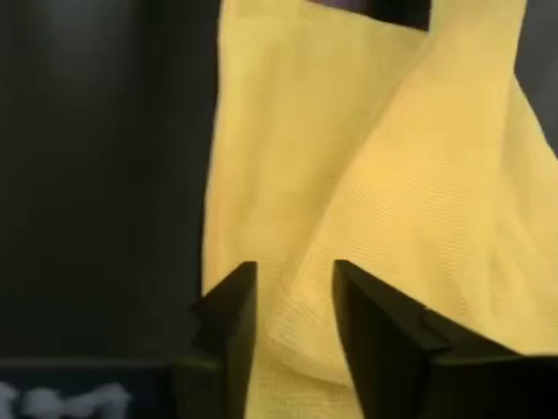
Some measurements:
What's the fingertip-to-target distance if the target is the yellow cloth near (x=386, y=168)? Answer: 8 centimetres
